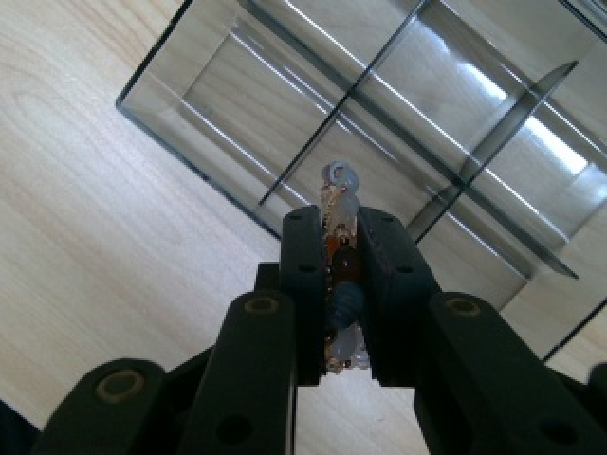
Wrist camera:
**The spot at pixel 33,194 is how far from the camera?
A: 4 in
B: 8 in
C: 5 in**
B

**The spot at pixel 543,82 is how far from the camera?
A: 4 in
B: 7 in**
B

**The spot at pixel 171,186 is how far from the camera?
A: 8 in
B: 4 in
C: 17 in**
A

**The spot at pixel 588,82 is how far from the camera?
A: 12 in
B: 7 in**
B

